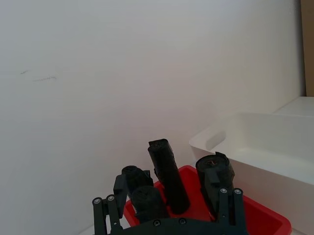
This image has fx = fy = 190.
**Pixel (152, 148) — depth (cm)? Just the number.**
37.5

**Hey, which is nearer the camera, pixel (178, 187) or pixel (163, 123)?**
pixel (178, 187)

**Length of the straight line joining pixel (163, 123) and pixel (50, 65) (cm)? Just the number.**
29.2

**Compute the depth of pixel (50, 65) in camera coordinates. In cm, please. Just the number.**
38.1

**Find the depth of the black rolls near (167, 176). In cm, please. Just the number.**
37.9

